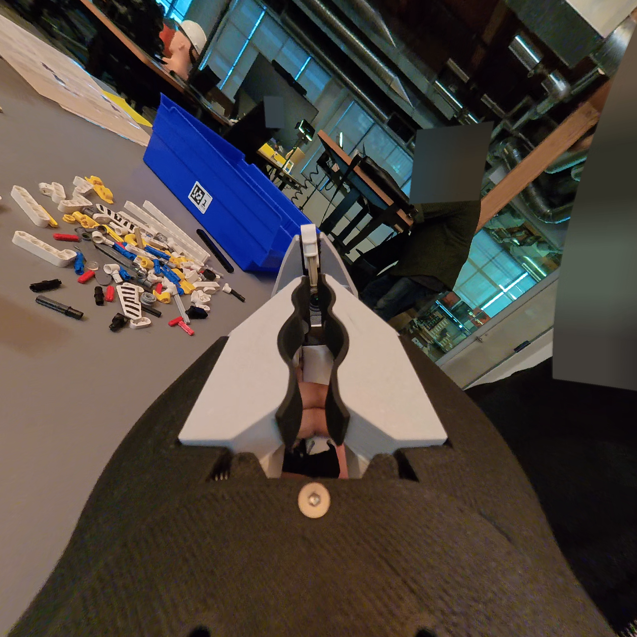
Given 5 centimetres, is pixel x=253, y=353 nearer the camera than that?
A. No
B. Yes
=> A.
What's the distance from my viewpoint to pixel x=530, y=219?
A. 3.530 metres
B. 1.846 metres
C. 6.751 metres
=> A.
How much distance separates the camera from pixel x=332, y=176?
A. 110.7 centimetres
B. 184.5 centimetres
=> B.
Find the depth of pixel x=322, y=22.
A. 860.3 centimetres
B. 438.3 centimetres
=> B.
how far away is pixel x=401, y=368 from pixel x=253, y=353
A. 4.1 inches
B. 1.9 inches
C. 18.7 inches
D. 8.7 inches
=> B.
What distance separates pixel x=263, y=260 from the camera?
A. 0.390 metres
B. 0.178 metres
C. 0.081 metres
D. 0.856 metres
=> A.
